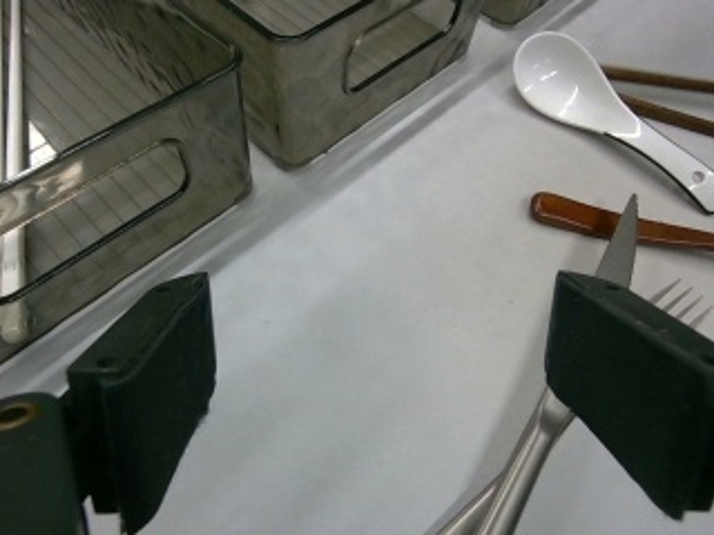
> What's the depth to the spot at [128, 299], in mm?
Seen from the camera, the spot at [128, 299] lies at a depth of 204 millimeters.
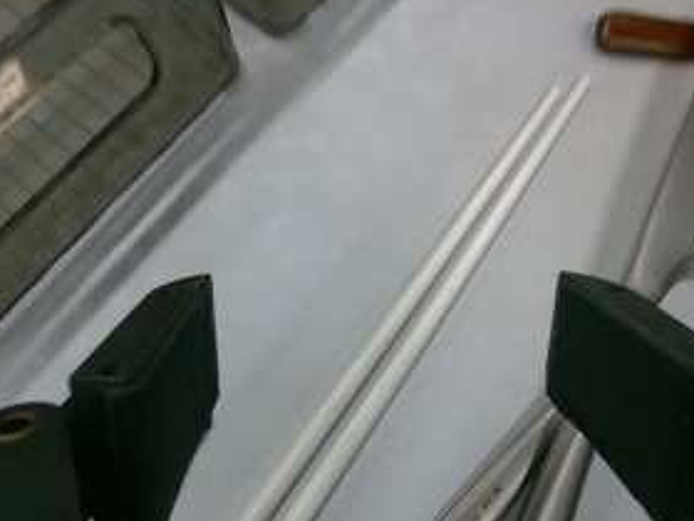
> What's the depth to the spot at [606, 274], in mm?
Seen from the camera, the spot at [606, 274] lies at a depth of 185 millimeters.
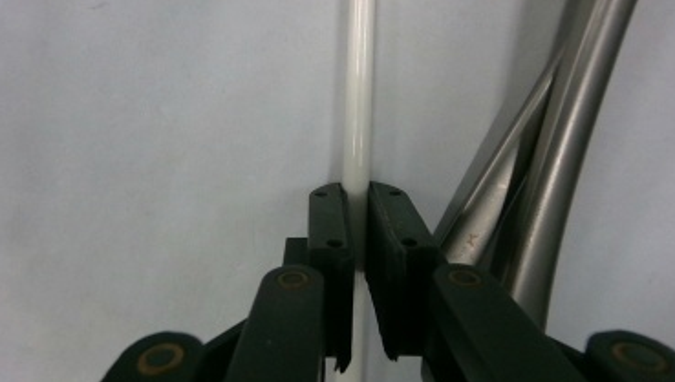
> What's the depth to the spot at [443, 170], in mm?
Seen from the camera, the spot at [443, 170] lies at a depth of 106 millimeters.
